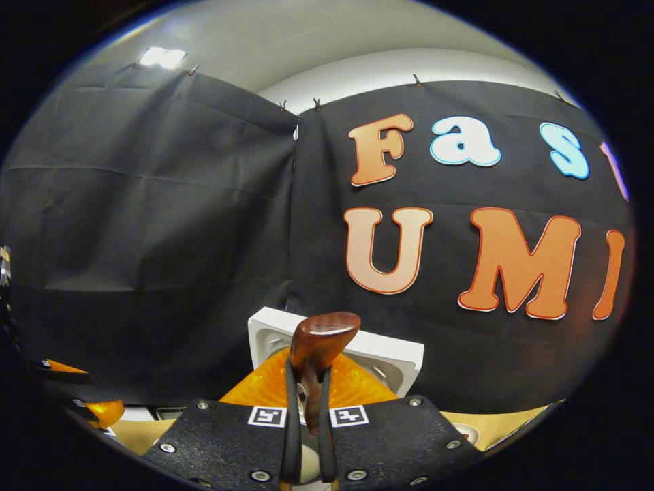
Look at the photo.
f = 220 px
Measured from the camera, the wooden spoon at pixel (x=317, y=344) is 8.9 centimetres away.
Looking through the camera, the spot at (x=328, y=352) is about 9.4 centimetres away.
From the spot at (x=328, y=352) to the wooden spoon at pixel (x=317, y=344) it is 1.1 centimetres.
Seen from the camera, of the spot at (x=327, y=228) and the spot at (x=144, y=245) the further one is the spot at (x=327, y=228).
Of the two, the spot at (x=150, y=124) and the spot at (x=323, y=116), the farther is the spot at (x=323, y=116).
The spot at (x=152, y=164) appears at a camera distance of 50.8 centimetres.
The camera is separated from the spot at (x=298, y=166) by 100.8 centimetres.
